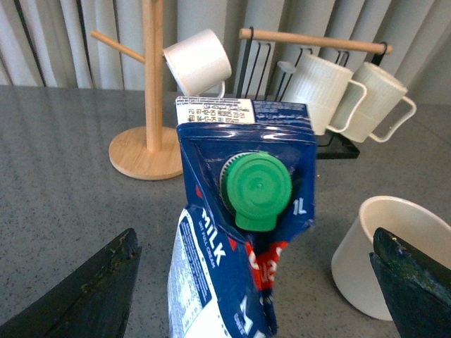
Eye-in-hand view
| required jaw opening for the small white cup seen at <198, 60> | 2.7 inches. |
| width of the green cap in scene | 1.2 inches. |
